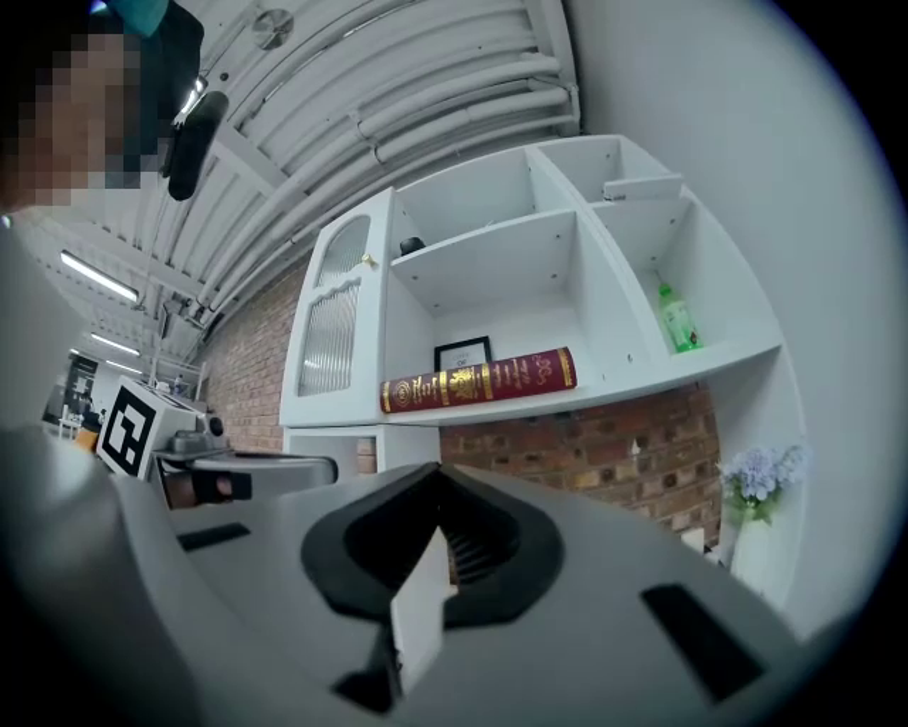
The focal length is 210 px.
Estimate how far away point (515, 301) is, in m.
0.56
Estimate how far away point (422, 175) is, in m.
0.97
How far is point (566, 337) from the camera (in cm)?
48.6
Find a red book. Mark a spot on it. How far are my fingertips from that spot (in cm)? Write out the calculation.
Where the fingertips would meet: pixel (433, 465), depth ≈ 10.7 cm
Red book: pixel (546, 372), depth ≈ 24.1 cm
Ahead = object depth - fingertip depth = 24.1 - 10.7 = 13.4 cm
Right of the fingertips ≈ 12.6 cm
Down from the fingertips ≈ -4.4 cm
Distance = √(ahead² + right² + down²) = √(13.4² + 12.6² + (-4.4)²) = 18.9 cm
